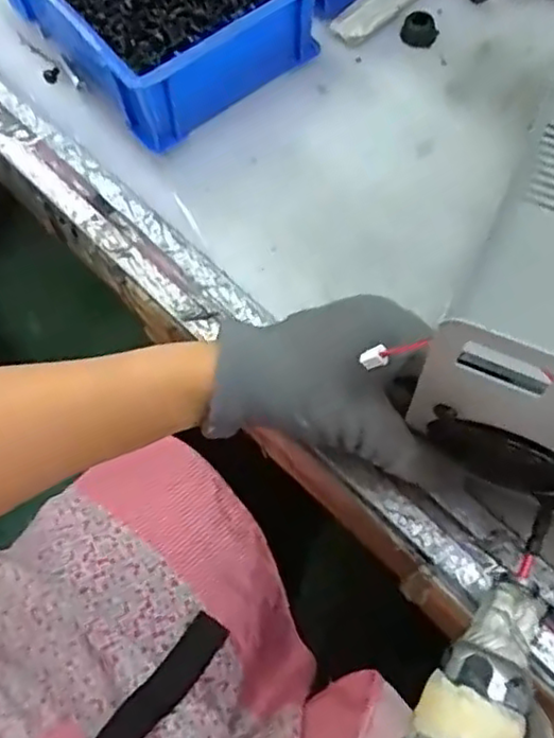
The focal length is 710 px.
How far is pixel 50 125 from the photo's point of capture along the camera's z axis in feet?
1.548

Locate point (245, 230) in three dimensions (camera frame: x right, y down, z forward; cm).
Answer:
(-1.9, -8.6, 44.3)

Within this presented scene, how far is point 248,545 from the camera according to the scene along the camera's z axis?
50.7 centimetres

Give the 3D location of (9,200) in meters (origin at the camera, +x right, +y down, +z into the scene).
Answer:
(-0.472, -0.297, 1.269)

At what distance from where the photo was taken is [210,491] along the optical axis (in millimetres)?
516

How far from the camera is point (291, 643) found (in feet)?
1.799

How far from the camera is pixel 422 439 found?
326 mm

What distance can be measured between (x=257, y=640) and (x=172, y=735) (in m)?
0.117

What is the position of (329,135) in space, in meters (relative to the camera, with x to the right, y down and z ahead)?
(0.035, -0.154, 0.469)

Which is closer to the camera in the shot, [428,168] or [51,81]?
[428,168]

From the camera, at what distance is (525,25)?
0.495 m

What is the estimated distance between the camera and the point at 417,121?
46.2 cm

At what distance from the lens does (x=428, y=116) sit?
0.462 metres

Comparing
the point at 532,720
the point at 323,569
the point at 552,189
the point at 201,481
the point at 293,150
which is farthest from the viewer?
the point at 323,569

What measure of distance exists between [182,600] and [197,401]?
0.200 metres

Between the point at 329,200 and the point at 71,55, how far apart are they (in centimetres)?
21.3

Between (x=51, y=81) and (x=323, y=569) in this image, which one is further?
(x=323, y=569)

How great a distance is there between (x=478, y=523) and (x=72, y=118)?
14.11 inches

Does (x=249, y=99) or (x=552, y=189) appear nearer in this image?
(x=552, y=189)

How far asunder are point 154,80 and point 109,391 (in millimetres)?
190

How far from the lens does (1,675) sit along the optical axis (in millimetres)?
434

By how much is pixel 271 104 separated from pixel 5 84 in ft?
0.598

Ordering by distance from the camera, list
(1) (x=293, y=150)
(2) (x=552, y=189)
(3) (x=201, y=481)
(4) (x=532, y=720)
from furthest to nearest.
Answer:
(3) (x=201, y=481)
(1) (x=293, y=150)
(2) (x=552, y=189)
(4) (x=532, y=720)
